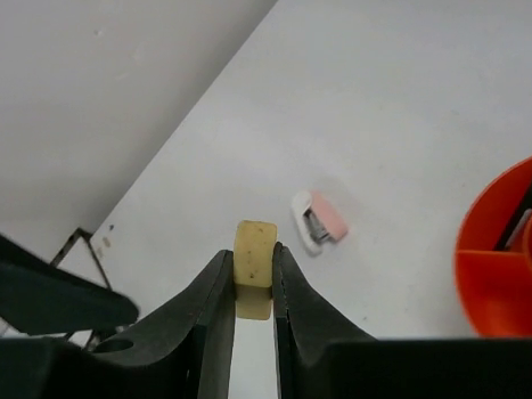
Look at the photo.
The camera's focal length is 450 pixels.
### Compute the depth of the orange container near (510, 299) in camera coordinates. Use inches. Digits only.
11.7

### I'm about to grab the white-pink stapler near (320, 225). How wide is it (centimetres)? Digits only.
3.9

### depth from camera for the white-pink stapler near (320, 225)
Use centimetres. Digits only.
44.0

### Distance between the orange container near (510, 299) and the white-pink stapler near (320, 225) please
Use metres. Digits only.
0.186

